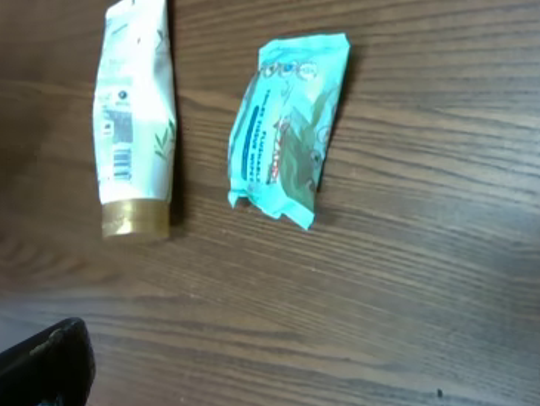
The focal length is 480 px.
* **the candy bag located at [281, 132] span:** 5 in
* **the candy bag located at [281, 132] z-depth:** 12 in
